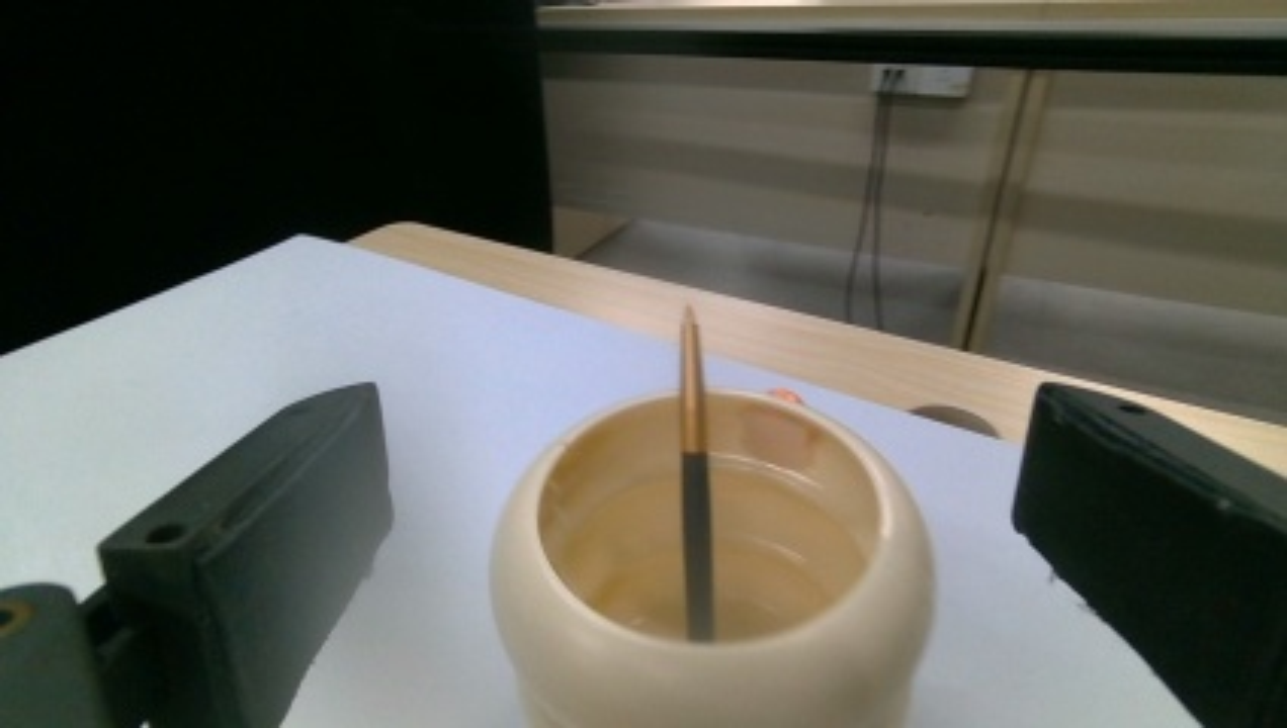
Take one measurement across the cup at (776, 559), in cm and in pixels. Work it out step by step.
True size ≈ 9.4 cm
Edges: (493, 559), (930, 559)
Size in pixels = 930 - 493 = 437 px
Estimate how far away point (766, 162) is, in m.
1.455
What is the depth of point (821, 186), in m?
1.417
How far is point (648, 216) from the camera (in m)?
1.697
